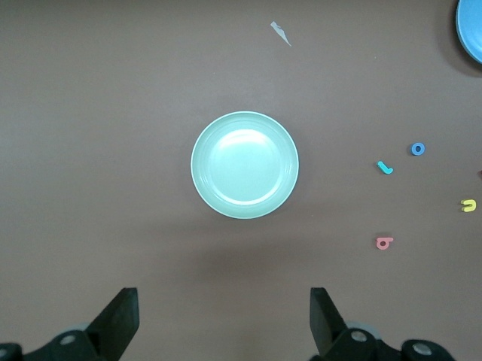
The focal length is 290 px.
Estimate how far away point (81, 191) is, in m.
0.56
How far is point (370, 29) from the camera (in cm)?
53.2
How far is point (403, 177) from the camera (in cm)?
56.3
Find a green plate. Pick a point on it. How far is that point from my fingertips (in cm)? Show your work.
Where the fingertips would meet: at (225, 294), depth ≈ 16.4 cm
Green plate: at (245, 165), depth ≈ 55.4 cm
Ahead = object depth - fingertip depth = 55.4 - 16.4 = 39.0 cm
Right of the fingertips ≈ 1.4 cm
Down from the fingertips ≈ -9.8 cm
Distance = √(ahead² + right² + down²) = √(39.0² + 1.4² + (-9.8)²) = 40.2 cm
